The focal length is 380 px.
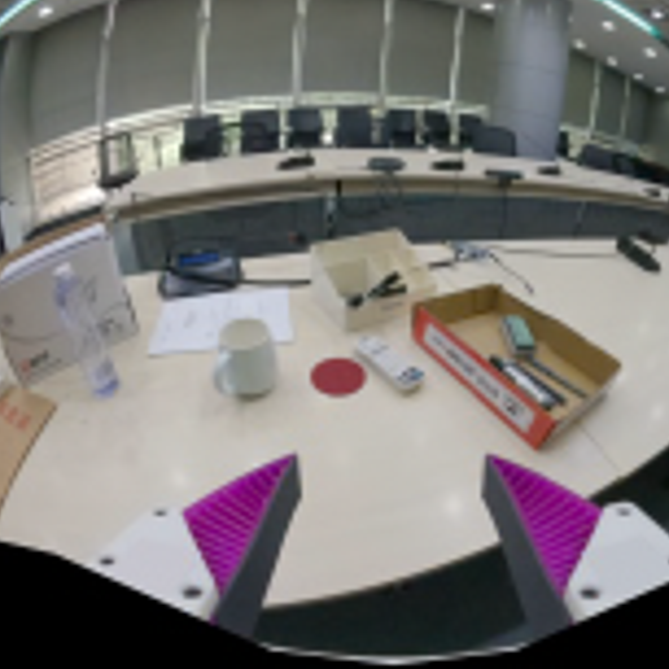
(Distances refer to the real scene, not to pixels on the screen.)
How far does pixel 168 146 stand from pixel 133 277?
4.411m

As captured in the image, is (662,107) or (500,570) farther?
(662,107)

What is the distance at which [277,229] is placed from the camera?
7.143 feet

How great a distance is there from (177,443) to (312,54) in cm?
550.3

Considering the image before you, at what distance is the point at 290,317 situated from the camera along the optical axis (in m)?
0.777

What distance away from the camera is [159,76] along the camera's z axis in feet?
12.109

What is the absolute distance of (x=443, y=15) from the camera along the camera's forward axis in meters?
4.300

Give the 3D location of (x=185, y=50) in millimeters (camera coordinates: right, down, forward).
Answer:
(-2137, -3580, 3603)

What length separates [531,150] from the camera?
150.76 inches

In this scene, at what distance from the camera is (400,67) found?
476.2cm

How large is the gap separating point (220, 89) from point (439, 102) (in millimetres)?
3531

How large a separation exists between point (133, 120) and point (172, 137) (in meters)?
0.673

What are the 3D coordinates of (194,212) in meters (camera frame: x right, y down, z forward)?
(-0.746, -0.616, 1.822)

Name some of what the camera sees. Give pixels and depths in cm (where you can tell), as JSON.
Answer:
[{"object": "white mug", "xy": [251, 356], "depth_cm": 53.9}, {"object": "white carton", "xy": [63, 321]}, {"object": "open cardboard box", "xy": [518, 356], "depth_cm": 64.2}, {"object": "pale table", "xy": [386, 465], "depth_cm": 48.3}]

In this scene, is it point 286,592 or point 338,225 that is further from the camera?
point 338,225

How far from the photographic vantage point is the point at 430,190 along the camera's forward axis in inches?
79.56

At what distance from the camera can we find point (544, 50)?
3029mm

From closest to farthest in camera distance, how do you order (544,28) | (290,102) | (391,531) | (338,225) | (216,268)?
(391,531) → (216,268) → (338,225) → (544,28) → (290,102)
